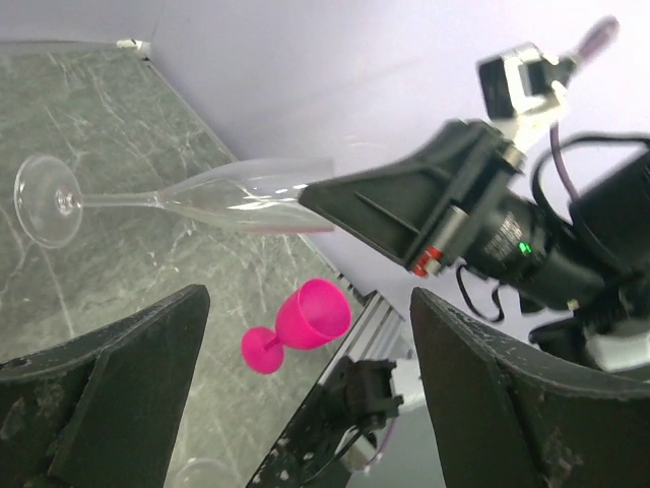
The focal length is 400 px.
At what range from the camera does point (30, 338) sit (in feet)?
1.448

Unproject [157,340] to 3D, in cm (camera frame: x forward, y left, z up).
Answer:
(10.5, 4.4, -2.5)

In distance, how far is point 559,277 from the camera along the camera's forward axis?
26.0 centimetres

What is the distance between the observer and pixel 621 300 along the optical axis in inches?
10.62

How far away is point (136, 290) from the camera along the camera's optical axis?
1.777ft

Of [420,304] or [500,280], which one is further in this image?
[500,280]

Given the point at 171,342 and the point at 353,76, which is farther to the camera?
the point at 353,76

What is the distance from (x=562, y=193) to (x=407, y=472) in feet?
1.684

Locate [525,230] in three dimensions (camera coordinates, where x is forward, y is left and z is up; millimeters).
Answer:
(253, -129, 11)

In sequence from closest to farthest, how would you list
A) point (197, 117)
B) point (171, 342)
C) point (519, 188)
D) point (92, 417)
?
point (92, 417), point (171, 342), point (519, 188), point (197, 117)

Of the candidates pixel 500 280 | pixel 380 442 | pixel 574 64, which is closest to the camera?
pixel 574 64

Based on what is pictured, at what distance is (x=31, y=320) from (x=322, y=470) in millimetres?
421

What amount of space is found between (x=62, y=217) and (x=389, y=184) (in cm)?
48.5

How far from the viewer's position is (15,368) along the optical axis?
2.70 inches

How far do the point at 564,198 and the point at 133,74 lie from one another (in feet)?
2.574

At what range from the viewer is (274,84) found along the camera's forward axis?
743 mm

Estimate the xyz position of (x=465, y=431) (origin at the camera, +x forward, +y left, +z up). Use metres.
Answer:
(0.094, -0.034, -0.044)

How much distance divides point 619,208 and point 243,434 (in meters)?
0.493

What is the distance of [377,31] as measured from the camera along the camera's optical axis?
24.39 inches

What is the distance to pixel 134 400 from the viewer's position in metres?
0.092

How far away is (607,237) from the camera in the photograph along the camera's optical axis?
0.774 ft

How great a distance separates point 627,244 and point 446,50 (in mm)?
460

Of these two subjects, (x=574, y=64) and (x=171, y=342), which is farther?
(x=574, y=64)
